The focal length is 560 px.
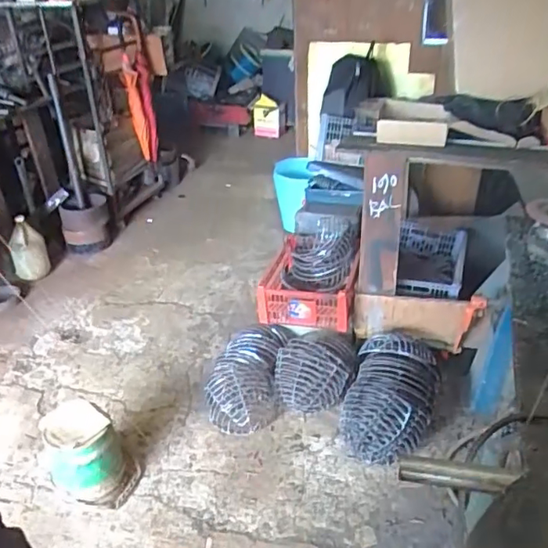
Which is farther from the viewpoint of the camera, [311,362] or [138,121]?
[138,121]

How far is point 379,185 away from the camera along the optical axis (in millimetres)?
1682

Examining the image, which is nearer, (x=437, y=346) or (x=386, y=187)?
(x=386, y=187)

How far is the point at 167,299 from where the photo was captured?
93.31 inches

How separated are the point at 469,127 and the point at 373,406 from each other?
84.8 centimetres

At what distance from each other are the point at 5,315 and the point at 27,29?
1.273 meters

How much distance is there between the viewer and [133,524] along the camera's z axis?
4.840 feet

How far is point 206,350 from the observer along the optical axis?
2057mm

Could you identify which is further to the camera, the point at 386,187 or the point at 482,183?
the point at 482,183

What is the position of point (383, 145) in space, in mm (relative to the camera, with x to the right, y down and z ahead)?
(340, -398, 1724)

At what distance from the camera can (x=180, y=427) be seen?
1760 mm

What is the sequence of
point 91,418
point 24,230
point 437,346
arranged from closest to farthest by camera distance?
point 91,418 < point 437,346 < point 24,230

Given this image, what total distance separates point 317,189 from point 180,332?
0.815 m

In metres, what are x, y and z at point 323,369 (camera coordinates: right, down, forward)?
(0.154, 0.295, 1.728)

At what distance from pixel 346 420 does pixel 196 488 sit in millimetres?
468

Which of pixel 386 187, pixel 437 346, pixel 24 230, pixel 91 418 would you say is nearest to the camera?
pixel 91 418

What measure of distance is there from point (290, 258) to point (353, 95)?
833 mm

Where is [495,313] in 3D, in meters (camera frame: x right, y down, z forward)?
(0.674, 0.120, 1.693)

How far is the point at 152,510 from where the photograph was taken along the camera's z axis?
1506 mm

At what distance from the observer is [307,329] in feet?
6.367

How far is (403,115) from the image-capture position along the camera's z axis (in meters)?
1.811

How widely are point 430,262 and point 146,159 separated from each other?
57.87 inches

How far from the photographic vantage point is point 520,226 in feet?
2.943
